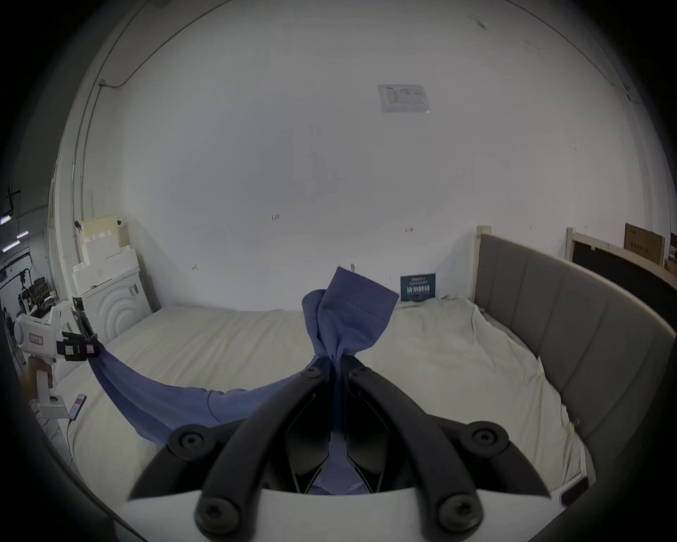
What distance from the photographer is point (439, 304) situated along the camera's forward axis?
0.812 m

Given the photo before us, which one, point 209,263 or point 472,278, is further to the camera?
point 209,263

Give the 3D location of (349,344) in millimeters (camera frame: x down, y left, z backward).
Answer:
(45, -7, -117)

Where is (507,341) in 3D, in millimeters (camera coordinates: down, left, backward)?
(213, -516, -447)

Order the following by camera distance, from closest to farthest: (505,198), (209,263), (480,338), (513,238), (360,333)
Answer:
1. (360,333)
2. (480,338)
3. (505,198)
4. (513,238)
5. (209,263)

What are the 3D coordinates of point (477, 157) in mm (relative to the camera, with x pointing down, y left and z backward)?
(-538, -656, -699)

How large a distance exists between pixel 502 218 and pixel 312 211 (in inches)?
37.23

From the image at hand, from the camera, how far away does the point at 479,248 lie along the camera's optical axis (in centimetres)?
73.5

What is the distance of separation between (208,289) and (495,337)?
4.782 ft

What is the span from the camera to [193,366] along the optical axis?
1.830 feet

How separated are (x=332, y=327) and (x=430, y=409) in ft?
1.369

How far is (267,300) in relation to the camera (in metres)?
1.052

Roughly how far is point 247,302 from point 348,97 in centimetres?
119.4

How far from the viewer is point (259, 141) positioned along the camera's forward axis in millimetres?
797

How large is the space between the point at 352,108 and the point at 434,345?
3.315ft

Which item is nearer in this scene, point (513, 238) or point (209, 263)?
point (513, 238)

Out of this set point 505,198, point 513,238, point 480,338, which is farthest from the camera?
point 513,238

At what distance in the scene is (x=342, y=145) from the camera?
772 millimetres

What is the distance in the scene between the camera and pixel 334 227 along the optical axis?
0.891 m

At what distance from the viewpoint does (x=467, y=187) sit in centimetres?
75.4

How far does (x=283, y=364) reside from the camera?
588mm

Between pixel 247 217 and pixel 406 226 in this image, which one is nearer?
pixel 406 226

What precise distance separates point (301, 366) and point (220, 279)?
79.7cm
